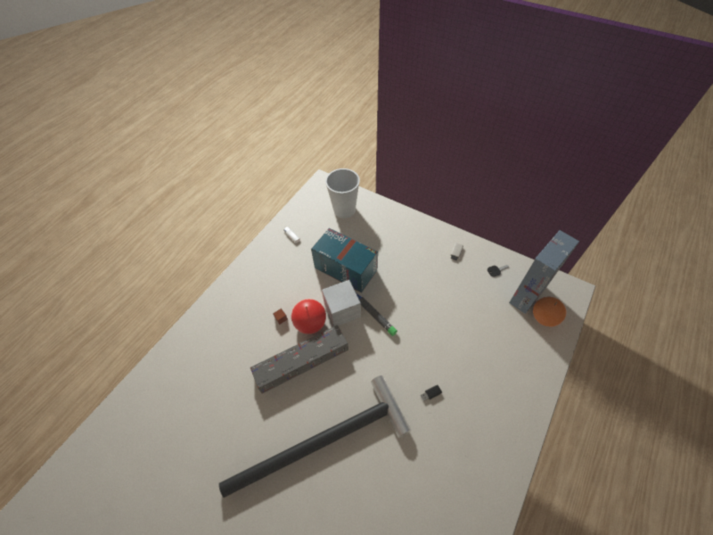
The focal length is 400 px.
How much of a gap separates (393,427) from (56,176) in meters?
2.194

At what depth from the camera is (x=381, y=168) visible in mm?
1498

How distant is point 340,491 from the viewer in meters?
0.680

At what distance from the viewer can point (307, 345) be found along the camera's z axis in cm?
79.0

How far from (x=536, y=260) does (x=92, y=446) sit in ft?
2.860

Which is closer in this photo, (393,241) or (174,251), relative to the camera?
(393,241)

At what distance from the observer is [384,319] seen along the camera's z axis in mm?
839

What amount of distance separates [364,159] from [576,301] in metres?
1.417

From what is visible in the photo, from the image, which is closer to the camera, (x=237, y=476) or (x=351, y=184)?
(x=237, y=476)

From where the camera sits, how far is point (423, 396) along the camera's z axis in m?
0.758

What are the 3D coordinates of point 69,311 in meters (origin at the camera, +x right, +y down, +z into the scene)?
(-1.143, 0.176, 1.611)

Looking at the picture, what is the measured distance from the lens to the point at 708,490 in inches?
47.90

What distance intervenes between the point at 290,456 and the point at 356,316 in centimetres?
29.4

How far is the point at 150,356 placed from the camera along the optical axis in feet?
2.699

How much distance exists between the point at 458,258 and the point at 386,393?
36.6cm

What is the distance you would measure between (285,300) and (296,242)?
16.0 centimetres

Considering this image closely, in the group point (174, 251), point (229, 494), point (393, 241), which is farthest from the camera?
point (174, 251)

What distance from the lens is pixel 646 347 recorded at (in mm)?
1472

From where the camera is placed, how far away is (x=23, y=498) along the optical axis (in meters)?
0.685

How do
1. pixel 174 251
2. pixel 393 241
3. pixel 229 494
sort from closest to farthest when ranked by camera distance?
pixel 229 494 → pixel 393 241 → pixel 174 251

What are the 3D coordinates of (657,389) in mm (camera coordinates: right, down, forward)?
(1033, 418, 1388)

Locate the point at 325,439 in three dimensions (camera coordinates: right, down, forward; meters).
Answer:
(-0.054, 0.299, 0.704)
